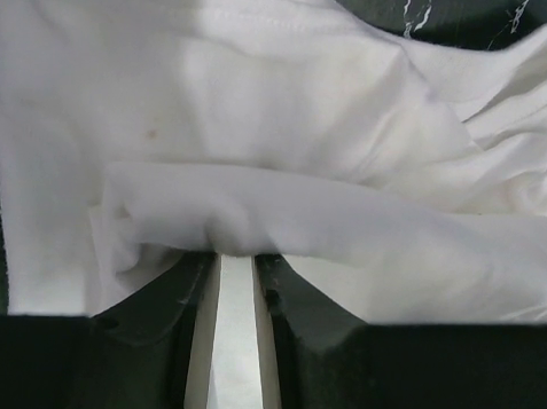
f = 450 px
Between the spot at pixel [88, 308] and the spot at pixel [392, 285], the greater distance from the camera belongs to the spot at pixel [392, 285].
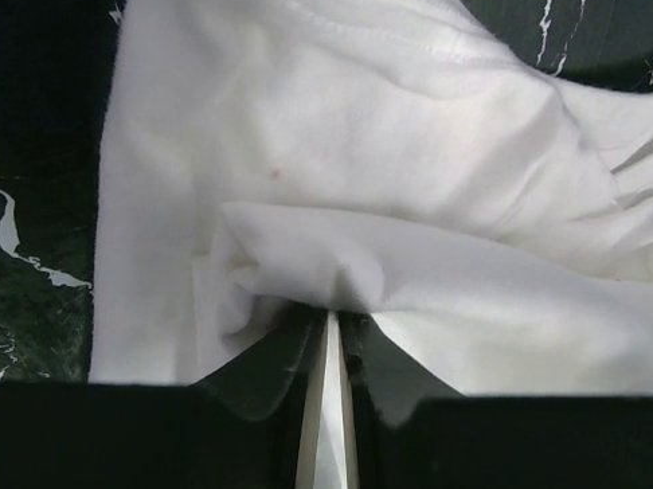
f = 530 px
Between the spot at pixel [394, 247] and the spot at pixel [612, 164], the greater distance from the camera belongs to the spot at pixel [612, 164].
